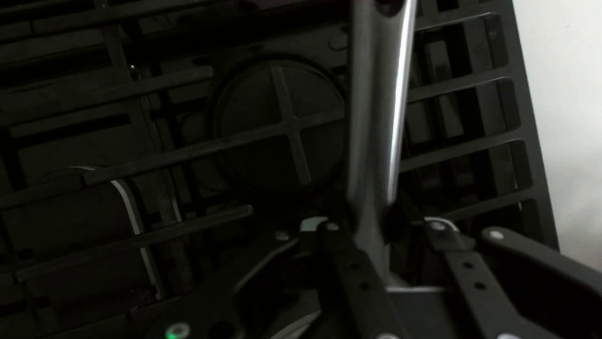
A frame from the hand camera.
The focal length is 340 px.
Is the point at pixel column 188, row 153 out past 8 inches from the camera? Answer: Yes
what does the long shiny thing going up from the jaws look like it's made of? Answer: It looks like it's made of smooth metal.
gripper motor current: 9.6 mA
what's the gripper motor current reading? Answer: The gripper motor current reads 9.6 mA.
Tell me the distance from the viewpoint to the handle at pixel column 378, row 117. Use a full sentence. Answer: Along the camera's viewing axis, the handle at pixel column 378, row 117 is 5.6 inches out.
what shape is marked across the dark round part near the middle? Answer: It has a cross running through it.
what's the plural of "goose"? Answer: geese
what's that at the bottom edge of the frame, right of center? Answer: It's part of the black gripper, with its linkage arms.
